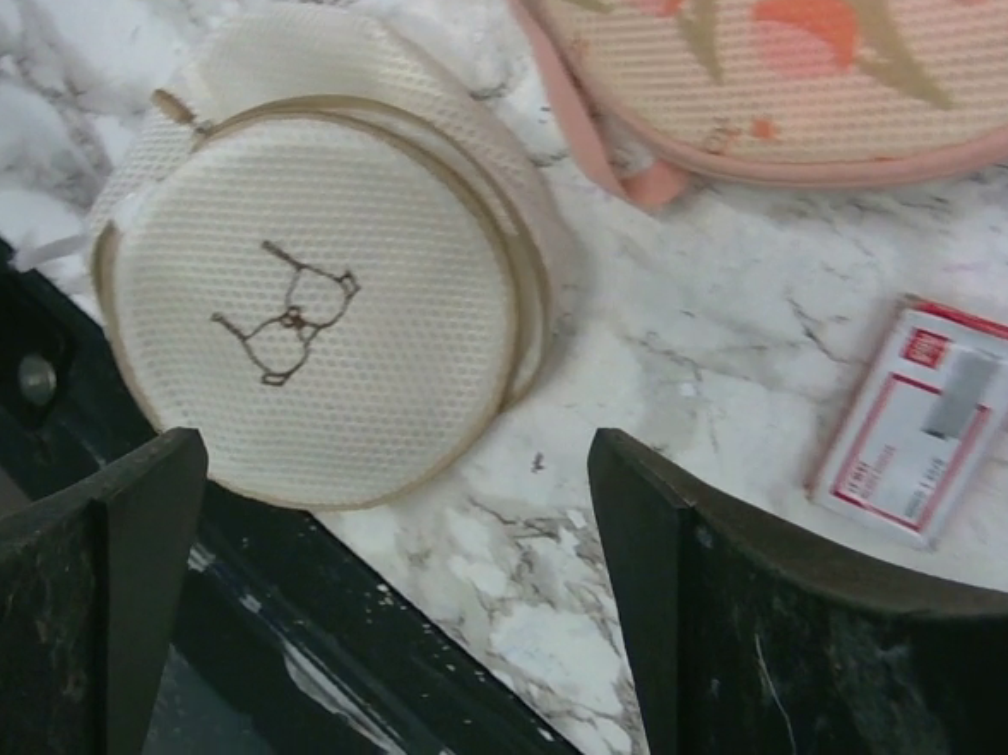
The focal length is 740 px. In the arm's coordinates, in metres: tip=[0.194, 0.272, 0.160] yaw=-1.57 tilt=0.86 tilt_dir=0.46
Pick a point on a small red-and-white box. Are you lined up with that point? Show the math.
Small red-and-white box: pixel (957, 362)
Where the gripper would land if lowered straight down: (583, 353)
Error right in the picture ~ 0.115 m
Error up in the picture ~ 0.006 m
Picture right, in the arm's axes = (cos(yaw), sin(yaw)) = (cos(-1.57), sin(-1.57)) = (0.001, -1.000)
Picture up, in the arm's axes = (-sin(yaw), cos(yaw)) = (1.000, 0.001)
Move = error right * picture right + error up * picture up = 0.115 * (0.001, -1.000) + 0.006 * (1.000, 0.001) = (0.006, -0.115) m
New position = tip + move = (0.194, 0.272) + (0.006, -0.115) = (0.200, 0.157) m
Distance to move = sqrt(0.006**2 + (-0.115)**2) = 0.115 m
Lined up (within 0.02 m)? 0.115 >= 0.02, so no
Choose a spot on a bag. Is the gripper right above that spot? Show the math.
Bag: pixel (812, 60)
Where the gripper would land if lowered straight down: (583, 353)
Error right in the picture ~ 0.072 m
Error up in the picture ~ 0.087 m
Picture right, in the arm's axes = (cos(yaw), sin(yaw)) = (cos(-1.57), sin(-1.57)) = (0.001, -1.000)
Picture up, in the arm's axes = (-sin(yaw), cos(yaw)) = (1.000, 0.001)
Move = error right * picture right + error up * picture up = 0.072 * (0.001, -1.000) + 0.087 * (1.000, 0.001) = (0.087, -0.072) m
New position = tip + move = (0.194, 0.272) + (0.087, -0.072) = (0.281, 0.200) m
Distance to move = sqrt(0.087**2 + (-0.072)**2) = 0.113 m
Lined up (within 0.02 m)? 0.113 >= 0.02, so no
